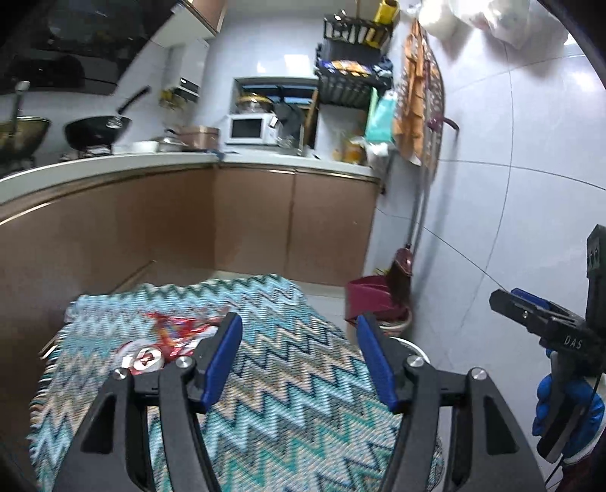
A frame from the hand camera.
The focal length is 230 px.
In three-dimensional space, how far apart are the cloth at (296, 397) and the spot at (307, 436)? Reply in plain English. The distance is about 71 mm.
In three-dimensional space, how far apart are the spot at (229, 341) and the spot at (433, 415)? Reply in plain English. The distance is about 87 mm.
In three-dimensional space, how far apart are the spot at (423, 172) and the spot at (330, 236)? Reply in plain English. The distance is about 690 mm.
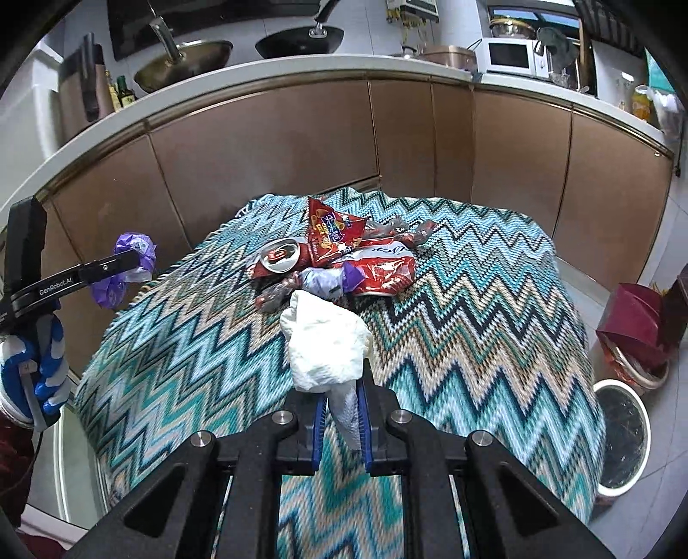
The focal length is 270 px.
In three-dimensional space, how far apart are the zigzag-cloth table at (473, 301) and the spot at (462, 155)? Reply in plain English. The distance is about 994 mm.
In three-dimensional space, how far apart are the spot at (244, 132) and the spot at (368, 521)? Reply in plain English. The distance is about 663 mm.
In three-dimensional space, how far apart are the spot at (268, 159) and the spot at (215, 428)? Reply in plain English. The distance is about 564 mm.
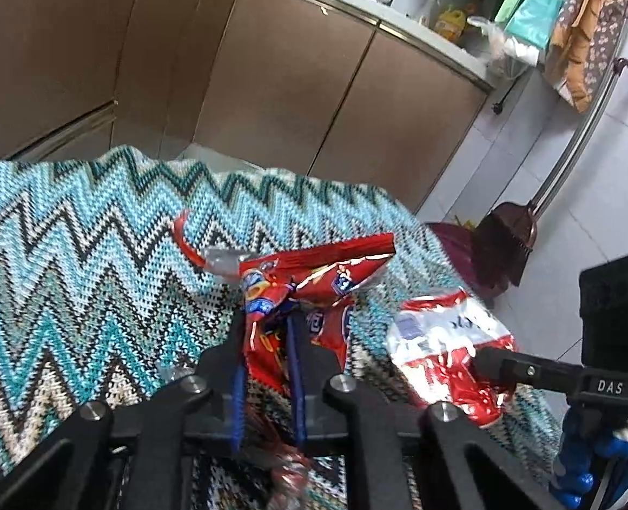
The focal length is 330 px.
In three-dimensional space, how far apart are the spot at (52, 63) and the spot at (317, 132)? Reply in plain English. The distance is about 922 mm.
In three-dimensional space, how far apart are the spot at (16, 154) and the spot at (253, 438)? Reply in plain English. The distance is about 412 mm.
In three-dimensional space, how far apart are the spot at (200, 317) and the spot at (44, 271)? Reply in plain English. The distance is about 114 mm.
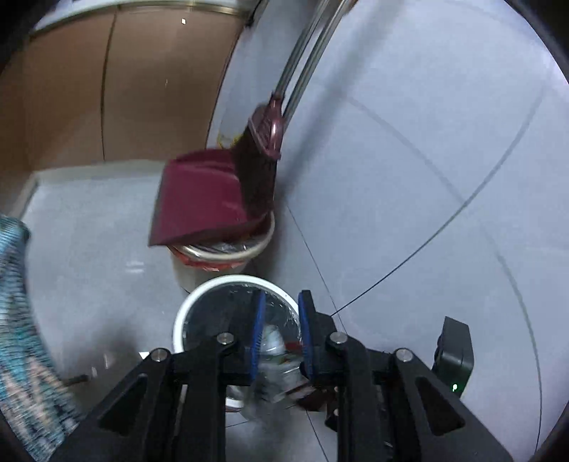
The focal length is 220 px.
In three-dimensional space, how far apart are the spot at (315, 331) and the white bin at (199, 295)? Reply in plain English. The distance is about 328 mm.
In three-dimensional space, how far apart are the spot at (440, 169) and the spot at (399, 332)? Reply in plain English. The distance is about 243 mm.
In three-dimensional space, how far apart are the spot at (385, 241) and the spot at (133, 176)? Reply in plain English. The distance is about 992 mm.
